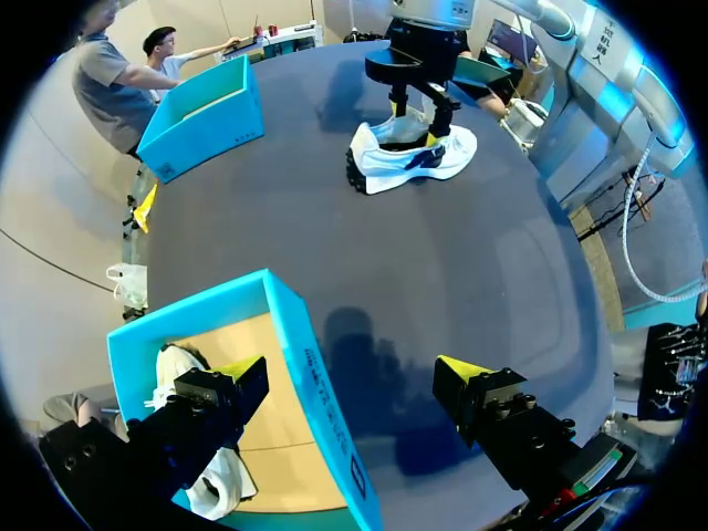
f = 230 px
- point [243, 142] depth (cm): 45.7
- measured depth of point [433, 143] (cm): 32.5
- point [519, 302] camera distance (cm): 33.6
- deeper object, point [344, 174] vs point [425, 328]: point [344, 174]
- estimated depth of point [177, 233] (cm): 39.0
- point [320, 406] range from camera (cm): 20.3
